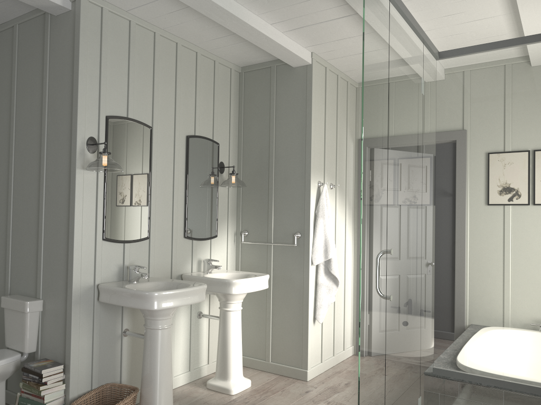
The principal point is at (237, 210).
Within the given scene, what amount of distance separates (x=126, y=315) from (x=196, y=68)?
81.3 inches

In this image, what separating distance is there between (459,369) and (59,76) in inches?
112

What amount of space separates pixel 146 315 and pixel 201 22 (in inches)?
83.4

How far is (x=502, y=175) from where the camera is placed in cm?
151

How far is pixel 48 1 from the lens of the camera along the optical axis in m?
2.92

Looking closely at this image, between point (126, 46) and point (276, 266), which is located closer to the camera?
point (126, 46)

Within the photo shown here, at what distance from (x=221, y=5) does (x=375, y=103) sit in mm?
1613

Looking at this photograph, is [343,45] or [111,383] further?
[343,45]

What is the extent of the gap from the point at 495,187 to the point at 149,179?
243cm

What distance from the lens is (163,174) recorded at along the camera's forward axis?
3582 millimetres

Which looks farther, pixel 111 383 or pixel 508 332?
pixel 111 383

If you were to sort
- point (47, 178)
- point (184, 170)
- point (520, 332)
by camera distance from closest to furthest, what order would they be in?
point (520, 332) → point (47, 178) → point (184, 170)

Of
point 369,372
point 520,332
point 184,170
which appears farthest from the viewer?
point 184,170

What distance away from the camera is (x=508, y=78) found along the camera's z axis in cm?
151

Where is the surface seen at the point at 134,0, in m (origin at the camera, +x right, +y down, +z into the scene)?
(-0.68, -1.39, 3.09)

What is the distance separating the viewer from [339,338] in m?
4.48

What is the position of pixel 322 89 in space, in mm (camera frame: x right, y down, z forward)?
(749, -1071, 4147)

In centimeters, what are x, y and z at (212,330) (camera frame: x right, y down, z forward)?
(-22, 105, 406)

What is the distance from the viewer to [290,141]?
13.4 feet

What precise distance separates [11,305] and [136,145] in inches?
53.7

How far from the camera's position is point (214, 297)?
4104 mm

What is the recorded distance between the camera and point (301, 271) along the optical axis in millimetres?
3980

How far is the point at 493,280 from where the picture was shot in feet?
4.96
